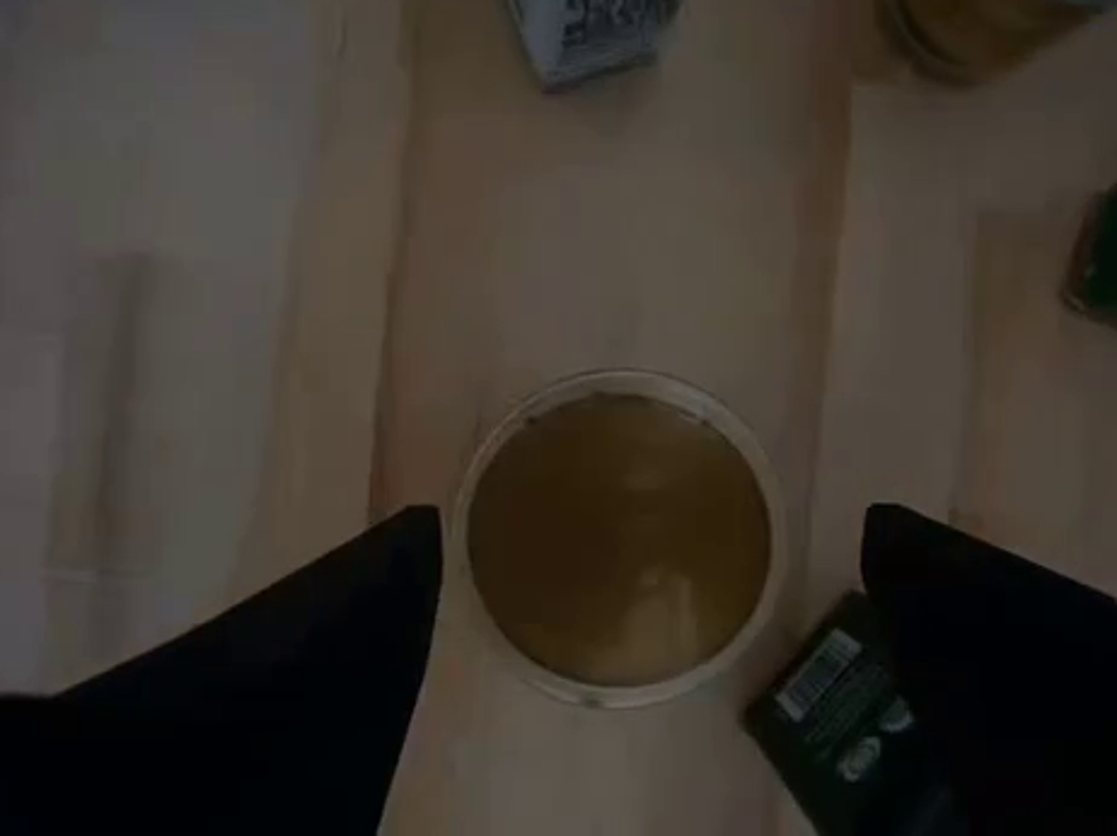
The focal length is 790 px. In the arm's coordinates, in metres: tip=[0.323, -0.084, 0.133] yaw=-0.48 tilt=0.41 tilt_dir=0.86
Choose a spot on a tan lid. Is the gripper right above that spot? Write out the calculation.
Tan lid: at (617, 535)
Spot straight below the gripper: (624, 523)
Error right in the picture: about -0.001 m
Error up in the picture: about -0.002 m
Picture right, in the arm's axes = (cos(yaw), sin(yaw)) = (cos(-0.48), sin(-0.48)) = (0.887, -0.462)
Picture up, in the arm's axes = (-sin(yaw), cos(yaw)) = (0.462, 0.887)
Move = error right * picture right + error up * picture up = -0.001 * (0.887, -0.462) + (-0.002) * (0.462, 0.887) = (-0.002, -0.001) m
Target = tip + move = (0.323, -0.084) + (-0.002, -0.001) = (0.321, -0.085) m
Length of the move = sqrt((-0.002)^2 + (-0.001)^2) = 0.002 m
Lined up (within 0.02 m)? 0.002 < 0.02, so yes
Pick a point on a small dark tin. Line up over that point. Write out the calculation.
Small dark tin: at (847, 701)
Spot straight below the gripper: (624, 523)
Error right in the picture: about 0.072 m
Error up in the picture: about -0.055 m
Picture right, in the arm's axes = (cos(yaw), sin(yaw)) = (cos(-0.48), sin(-0.48)) = (0.887, -0.462)
Picture up, in the arm's axes = (-sin(yaw), cos(yaw)) = (0.462, 0.887)
Move = error right * picture right + error up * picture up = 0.072 * (0.887, -0.462) + (-0.055) * (0.462, 0.887) = (0.038, -0.082) m
Target = tip + move = (0.323, -0.084) + (0.038, -0.082) = (0.361, -0.166) m
Length of the move = sqrt(0.038^2 + (-0.082)^2) = 0.090 m
Lined up to begin with (within 0.02 m)? 0.090 >= 0.02, so no
